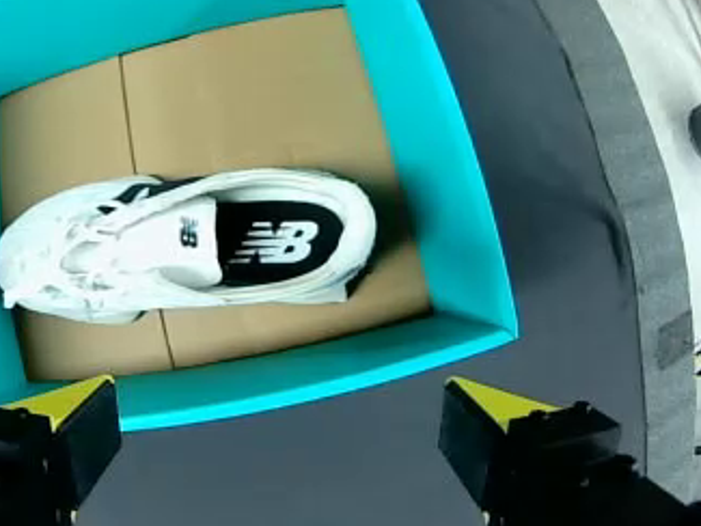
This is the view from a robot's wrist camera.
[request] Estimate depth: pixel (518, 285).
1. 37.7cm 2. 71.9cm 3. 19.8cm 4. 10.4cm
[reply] 1.
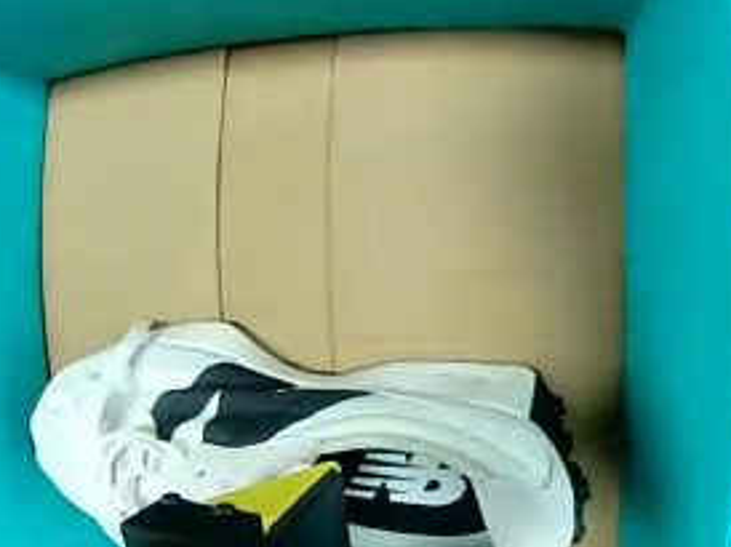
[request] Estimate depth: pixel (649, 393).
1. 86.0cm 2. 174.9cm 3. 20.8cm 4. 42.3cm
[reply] 3.
